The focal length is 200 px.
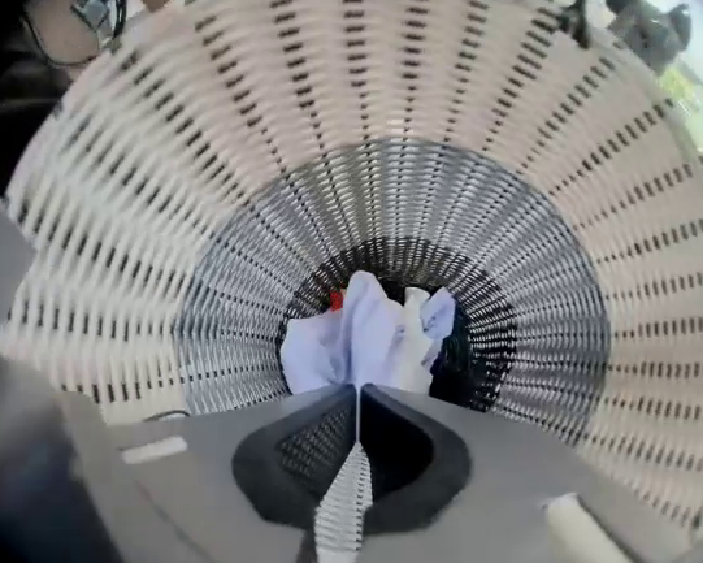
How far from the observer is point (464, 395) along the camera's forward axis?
0.881 feet

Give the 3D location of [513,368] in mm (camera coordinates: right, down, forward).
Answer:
(234, 125, 216)

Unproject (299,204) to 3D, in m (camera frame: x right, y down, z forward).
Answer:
(-0.052, -0.077, 0.188)

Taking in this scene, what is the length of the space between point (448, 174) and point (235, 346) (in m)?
0.304

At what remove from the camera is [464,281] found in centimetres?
30.2

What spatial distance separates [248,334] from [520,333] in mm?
379

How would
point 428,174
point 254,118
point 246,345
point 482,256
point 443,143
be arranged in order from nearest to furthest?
point 254,118
point 443,143
point 428,174
point 246,345
point 482,256

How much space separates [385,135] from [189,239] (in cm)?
18.2

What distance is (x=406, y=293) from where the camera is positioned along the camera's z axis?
0.358 metres

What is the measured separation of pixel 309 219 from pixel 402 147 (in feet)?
0.392

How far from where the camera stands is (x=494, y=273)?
250mm

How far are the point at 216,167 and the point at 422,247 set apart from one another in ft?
0.897

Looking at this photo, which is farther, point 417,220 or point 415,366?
point 415,366

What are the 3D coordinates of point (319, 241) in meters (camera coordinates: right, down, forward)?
(-0.041, -0.051, 0.244)

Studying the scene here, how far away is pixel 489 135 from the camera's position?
0.124 m

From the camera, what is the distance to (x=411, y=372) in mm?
284

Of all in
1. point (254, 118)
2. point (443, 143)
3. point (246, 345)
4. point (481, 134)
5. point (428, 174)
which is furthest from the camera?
point (246, 345)

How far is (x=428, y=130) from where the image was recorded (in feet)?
0.467

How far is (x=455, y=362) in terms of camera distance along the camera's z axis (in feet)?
1.022

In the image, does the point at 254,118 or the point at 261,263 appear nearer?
the point at 254,118

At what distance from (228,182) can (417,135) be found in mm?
163

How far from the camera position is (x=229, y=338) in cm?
19.7

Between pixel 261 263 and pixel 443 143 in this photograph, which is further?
pixel 261 263
